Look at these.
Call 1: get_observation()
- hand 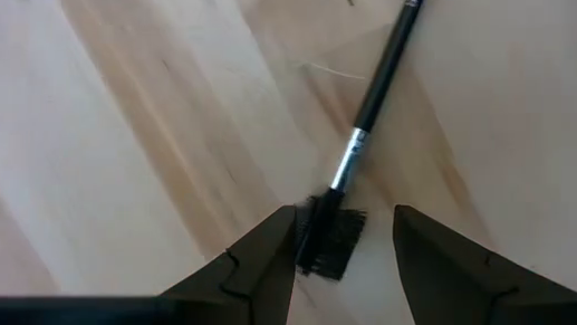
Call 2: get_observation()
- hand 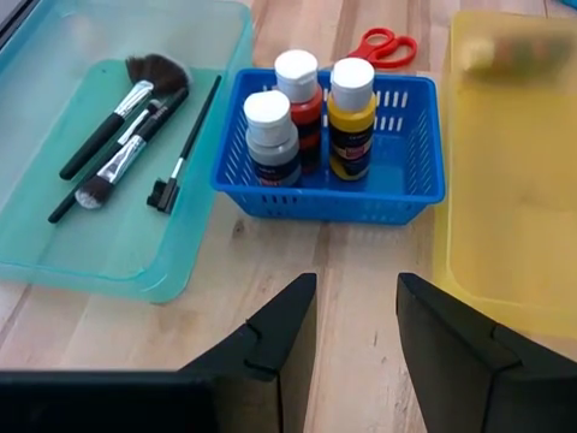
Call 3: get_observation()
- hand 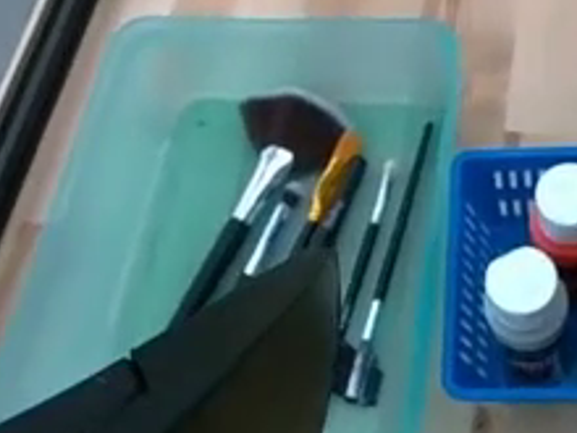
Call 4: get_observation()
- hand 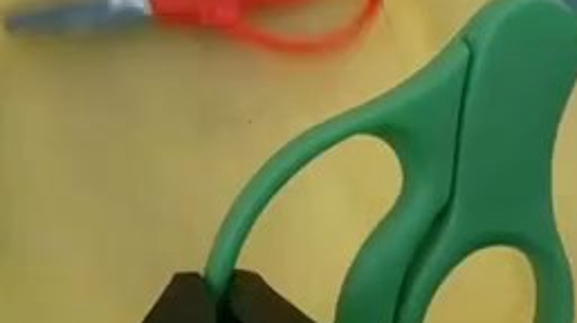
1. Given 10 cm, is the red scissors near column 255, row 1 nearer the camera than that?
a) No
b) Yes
a
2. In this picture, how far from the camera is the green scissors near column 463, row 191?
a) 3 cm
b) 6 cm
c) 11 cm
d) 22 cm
c
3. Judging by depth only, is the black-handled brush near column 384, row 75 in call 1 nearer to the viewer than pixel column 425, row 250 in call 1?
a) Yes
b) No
b
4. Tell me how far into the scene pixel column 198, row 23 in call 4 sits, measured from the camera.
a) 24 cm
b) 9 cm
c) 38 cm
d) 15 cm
a
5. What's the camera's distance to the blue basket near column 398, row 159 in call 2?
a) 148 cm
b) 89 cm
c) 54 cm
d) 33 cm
d
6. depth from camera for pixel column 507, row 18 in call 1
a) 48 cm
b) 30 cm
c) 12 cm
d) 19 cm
c
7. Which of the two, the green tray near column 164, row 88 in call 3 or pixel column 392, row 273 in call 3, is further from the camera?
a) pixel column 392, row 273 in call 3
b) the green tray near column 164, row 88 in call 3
b
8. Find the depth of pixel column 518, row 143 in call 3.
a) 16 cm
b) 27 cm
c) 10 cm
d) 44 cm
d
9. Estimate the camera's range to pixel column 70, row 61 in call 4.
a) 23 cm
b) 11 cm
a
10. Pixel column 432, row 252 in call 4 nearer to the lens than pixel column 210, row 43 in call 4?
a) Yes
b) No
a
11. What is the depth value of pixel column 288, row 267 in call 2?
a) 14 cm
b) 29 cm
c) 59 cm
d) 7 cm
b
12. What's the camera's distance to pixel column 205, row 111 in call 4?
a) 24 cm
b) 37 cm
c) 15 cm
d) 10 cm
a
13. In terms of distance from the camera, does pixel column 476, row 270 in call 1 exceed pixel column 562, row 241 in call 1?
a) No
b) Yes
a
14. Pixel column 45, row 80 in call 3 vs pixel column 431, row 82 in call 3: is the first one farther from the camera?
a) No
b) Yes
b
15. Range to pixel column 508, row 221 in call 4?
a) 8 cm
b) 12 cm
b
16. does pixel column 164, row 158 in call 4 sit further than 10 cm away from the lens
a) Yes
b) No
a
